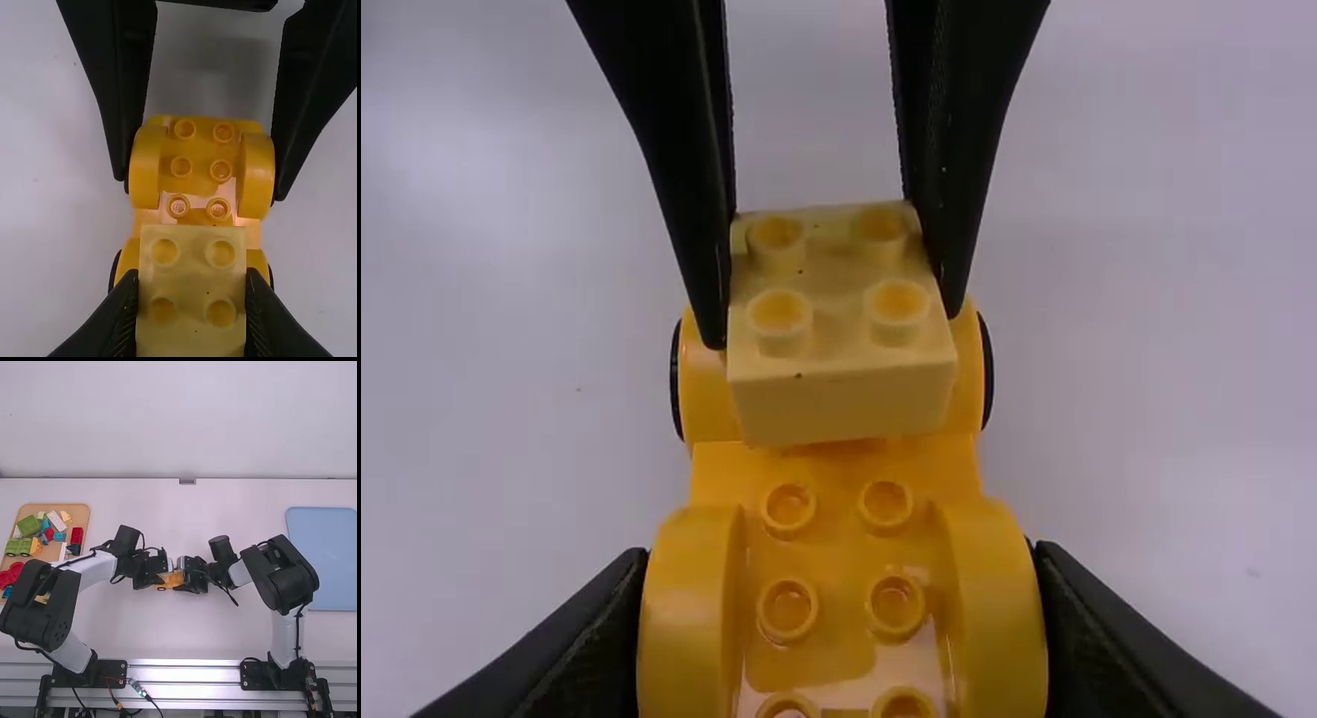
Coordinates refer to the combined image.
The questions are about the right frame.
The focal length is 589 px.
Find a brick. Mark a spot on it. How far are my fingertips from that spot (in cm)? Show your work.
Where the fingertips would meet: pixel (845, 581), depth ≈ 9.5 cm
Brick: pixel (842, 393), depth ≈ 8.4 cm
Forward = object depth - fingertip depth = 8.4 - 9.5 = -1.1 cm
Right of the fingertips ≈ 0.0 cm
Down from the fingertips ≈ -3.1 cm
Distance = √(forward² + right² + down²) = √((-1.1)² + 0.0² + (-3.1)²) = 3.3 cm
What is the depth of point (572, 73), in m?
0.217
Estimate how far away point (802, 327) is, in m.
0.080
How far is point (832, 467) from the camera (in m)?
0.096
